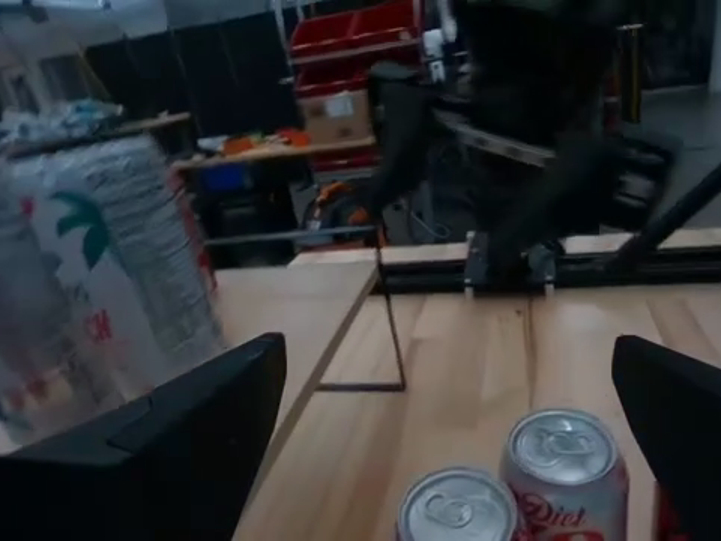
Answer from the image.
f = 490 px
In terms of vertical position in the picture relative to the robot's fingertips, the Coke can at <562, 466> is further down.
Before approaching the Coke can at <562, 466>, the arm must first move 7 cm to the right and 12 cm down.
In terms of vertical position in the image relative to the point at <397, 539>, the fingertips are further up.
